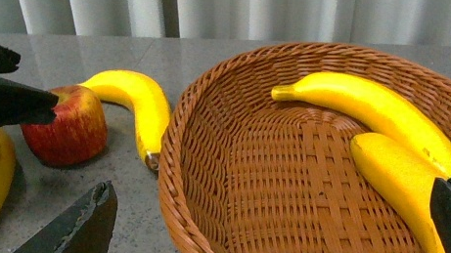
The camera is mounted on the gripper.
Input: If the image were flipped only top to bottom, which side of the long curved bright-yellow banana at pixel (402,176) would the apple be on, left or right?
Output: Left
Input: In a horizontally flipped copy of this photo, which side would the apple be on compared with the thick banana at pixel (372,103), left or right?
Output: Right
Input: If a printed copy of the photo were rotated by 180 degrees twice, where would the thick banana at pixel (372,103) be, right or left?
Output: Right
